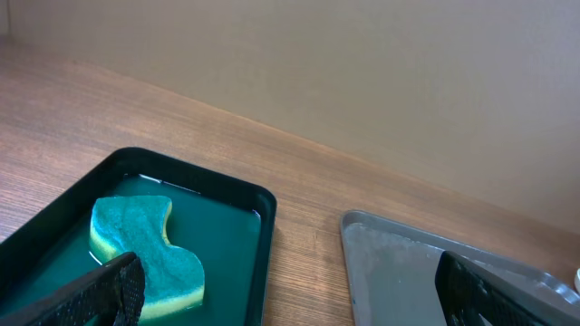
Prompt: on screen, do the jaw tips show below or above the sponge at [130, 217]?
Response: below

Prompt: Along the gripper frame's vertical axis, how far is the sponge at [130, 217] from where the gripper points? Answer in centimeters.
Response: down 8.2 centimeters

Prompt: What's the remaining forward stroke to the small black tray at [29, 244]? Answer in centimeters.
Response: about 9.7 centimeters

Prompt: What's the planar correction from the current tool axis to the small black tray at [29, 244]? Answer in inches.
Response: left 7.7 inches; down 3.1 inches

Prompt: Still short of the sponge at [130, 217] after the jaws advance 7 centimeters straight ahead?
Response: yep

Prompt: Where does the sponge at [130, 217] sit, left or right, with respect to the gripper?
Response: left

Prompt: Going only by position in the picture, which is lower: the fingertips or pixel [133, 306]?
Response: pixel [133, 306]

